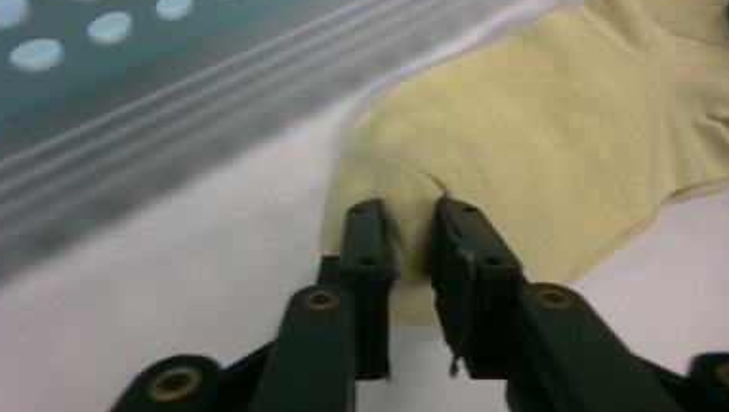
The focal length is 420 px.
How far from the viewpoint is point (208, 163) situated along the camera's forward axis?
112mm

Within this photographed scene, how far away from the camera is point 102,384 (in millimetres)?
96

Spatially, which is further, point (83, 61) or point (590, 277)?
point (590, 277)

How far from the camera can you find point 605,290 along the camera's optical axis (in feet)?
0.420

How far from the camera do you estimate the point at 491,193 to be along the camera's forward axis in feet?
0.357

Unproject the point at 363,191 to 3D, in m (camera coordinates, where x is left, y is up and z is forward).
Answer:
(0.000, 0.003, 0.100)

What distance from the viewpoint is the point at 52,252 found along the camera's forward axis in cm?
9.8

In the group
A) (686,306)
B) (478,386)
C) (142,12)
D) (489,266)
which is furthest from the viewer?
(686,306)

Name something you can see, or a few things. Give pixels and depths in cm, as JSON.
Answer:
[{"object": "yellow sock", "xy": [586, 119], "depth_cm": 13.1}]

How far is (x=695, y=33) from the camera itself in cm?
16.3

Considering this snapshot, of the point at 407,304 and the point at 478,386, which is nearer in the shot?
the point at 407,304

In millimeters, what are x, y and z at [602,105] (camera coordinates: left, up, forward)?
(-79, 33, 134)

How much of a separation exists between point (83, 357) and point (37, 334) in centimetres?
1.1

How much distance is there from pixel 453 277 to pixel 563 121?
76 mm

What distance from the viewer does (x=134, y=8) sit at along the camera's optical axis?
89 mm

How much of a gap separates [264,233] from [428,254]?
1.76 inches

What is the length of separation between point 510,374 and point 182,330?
0.251 ft

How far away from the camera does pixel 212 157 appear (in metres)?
0.113
